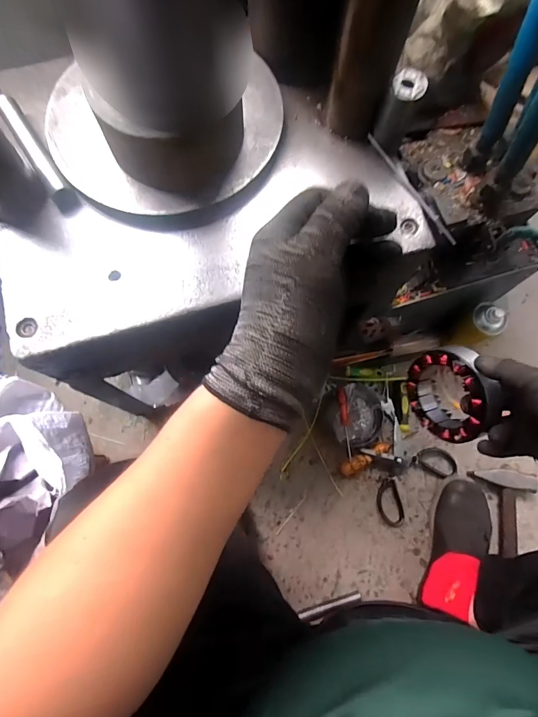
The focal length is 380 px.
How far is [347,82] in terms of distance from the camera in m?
0.403

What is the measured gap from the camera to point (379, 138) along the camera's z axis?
0.443 metres

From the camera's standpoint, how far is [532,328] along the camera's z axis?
0.886 meters

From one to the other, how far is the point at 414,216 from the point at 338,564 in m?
0.630

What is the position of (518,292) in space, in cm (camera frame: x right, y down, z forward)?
(57.2, -15.2, 89.2)

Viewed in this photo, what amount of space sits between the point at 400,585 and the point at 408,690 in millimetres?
504

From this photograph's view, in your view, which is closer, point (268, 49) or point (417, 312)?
point (268, 49)

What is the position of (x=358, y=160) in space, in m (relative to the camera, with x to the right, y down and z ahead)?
(0.103, -0.228, 0.447)

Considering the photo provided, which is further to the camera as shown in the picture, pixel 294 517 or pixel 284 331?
pixel 294 517

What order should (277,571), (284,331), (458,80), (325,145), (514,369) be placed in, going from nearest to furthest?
(284,331) < (514,369) < (325,145) < (458,80) < (277,571)

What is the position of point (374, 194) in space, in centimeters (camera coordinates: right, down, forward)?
(12.0, -18.6, 43.9)

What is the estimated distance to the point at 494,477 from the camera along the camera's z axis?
0.743 metres

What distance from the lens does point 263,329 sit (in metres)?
0.205

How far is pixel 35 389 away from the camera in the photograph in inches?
22.03

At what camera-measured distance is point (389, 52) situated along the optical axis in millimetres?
375

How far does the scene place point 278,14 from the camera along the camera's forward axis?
0.427m

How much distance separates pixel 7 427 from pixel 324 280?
0.489 metres

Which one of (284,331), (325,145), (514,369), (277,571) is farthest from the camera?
(277,571)

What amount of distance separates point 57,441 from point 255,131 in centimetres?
46.7

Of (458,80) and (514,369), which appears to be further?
(458,80)

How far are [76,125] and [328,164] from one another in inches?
11.35

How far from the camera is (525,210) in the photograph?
552mm

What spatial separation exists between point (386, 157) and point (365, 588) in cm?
71.9
